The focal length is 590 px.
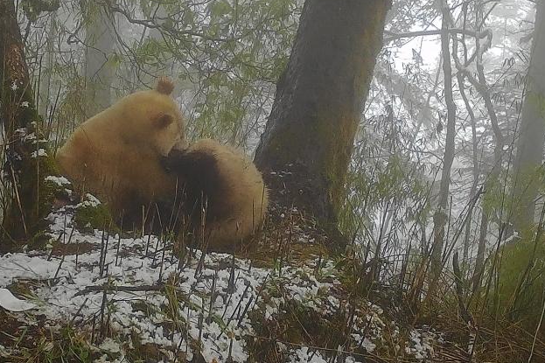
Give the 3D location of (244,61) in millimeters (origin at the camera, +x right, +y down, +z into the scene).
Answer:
(-227, -960, 4708)

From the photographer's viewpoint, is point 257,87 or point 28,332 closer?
point 28,332

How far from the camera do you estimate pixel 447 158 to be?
29.4ft

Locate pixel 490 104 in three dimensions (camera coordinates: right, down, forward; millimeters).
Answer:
(3312, -1181, 9246)

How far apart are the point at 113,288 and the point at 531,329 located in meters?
2.14

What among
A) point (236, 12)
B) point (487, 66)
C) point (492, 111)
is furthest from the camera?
point (487, 66)

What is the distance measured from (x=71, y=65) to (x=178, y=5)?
1211 millimetres

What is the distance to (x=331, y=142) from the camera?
12.0 feet

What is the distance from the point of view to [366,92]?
3839 mm

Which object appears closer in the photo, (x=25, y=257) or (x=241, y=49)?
(x=25, y=257)

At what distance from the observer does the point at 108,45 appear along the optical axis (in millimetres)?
11304

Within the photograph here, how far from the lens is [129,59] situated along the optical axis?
5283mm

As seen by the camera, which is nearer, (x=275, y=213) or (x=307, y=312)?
(x=307, y=312)

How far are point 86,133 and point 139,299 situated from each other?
1.29 meters

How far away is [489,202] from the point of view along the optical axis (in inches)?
167

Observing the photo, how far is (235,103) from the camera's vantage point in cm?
483

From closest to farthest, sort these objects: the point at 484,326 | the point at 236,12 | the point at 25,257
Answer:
the point at 25,257
the point at 484,326
the point at 236,12

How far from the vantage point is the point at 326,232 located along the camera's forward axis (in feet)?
11.2

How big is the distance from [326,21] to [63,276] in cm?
238

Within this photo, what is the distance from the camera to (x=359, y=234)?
3885 mm

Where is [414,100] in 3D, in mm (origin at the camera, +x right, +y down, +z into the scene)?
(3626, -2101, 15444)

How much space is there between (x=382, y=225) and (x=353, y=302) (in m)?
0.85

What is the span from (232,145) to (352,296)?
1.53 metres
